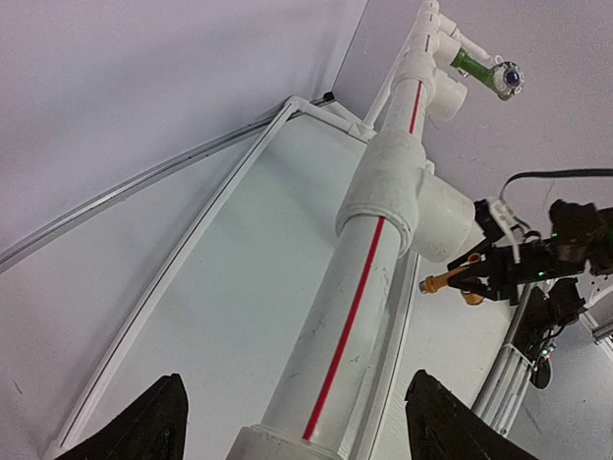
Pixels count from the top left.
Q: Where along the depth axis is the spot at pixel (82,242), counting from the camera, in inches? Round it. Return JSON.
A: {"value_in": 19}
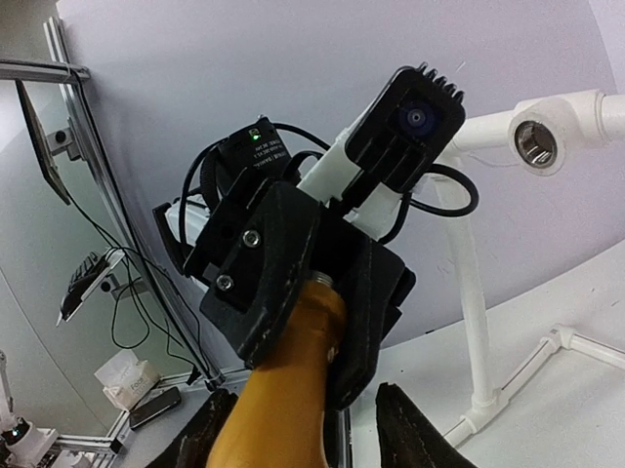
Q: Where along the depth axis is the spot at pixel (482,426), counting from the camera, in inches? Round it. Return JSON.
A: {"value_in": 14}
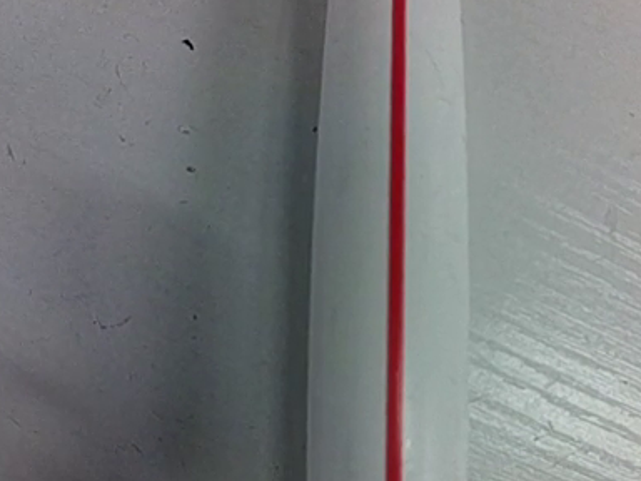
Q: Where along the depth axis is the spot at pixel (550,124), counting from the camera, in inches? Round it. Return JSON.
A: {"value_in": 4}
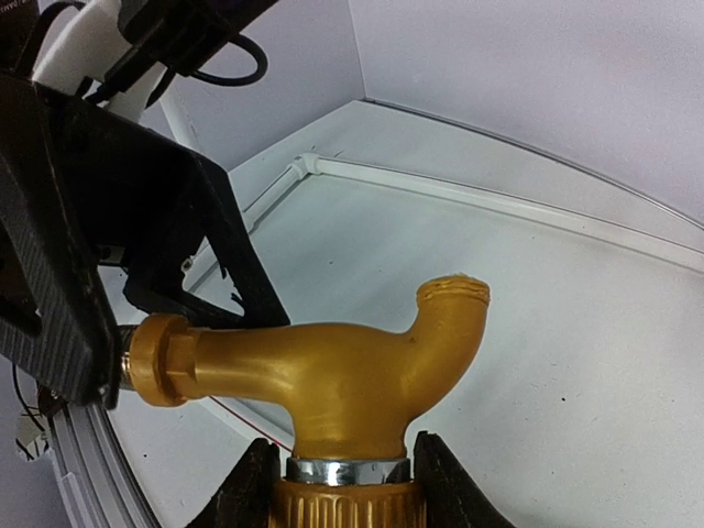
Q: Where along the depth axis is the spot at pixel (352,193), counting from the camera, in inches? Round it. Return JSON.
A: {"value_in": 22}
